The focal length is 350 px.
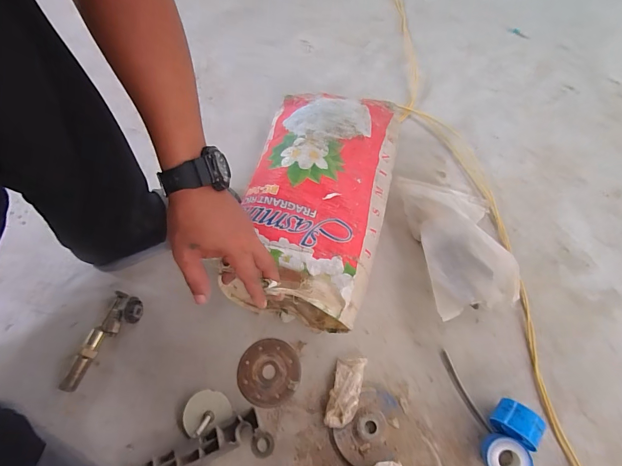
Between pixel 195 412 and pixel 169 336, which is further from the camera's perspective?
pixel 169 336

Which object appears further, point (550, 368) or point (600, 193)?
point (600, 193)

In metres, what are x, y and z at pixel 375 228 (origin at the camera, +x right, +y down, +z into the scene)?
(0.096, -0.007, 0.525)

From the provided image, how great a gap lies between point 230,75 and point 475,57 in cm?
55.5

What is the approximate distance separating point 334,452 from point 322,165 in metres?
0.400

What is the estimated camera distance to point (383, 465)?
0.445 meters

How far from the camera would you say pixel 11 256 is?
0.629 metres

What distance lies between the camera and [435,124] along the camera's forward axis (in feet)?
2.254

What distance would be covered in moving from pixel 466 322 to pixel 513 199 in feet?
0.805

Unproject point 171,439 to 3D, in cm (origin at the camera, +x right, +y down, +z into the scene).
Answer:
(-19.3, 28.6, 48.8)

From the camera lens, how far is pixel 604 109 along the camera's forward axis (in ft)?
2.335

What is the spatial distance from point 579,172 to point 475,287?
36.1 centimetres

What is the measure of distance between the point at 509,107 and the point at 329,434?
68.8 centimetres

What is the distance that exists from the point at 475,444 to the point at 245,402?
31.6 cm

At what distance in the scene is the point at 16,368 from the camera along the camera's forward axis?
534 millimetres

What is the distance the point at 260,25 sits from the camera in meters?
0.855

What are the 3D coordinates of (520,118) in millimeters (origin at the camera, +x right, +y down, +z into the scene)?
(413, -227, 698)

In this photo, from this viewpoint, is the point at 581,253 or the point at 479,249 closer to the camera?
the point at 479,249

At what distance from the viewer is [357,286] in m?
0.469

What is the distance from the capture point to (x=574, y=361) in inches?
20.55

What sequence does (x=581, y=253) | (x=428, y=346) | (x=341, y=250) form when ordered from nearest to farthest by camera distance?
(x=341, y=250) < (x=428, y=346) < (x=581, y=253)

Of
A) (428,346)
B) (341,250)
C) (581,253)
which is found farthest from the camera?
(581,253)

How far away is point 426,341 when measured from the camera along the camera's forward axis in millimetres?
532
